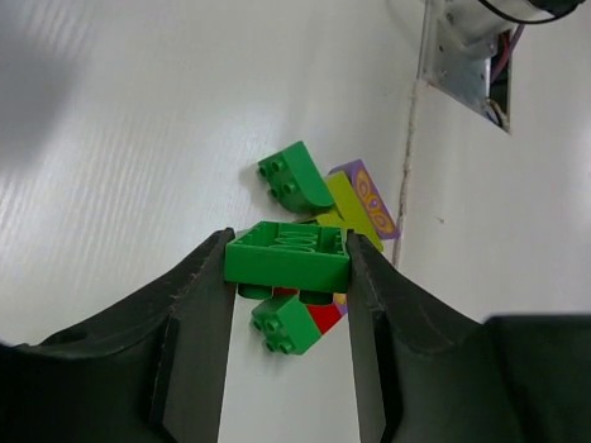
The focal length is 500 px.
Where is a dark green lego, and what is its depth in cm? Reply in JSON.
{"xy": [291, 175], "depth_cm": 31.7}
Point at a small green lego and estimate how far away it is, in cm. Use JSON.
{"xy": [284, 320], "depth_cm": 29.2}
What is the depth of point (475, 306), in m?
0.427
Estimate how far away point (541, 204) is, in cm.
51.5
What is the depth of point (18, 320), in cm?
24.3
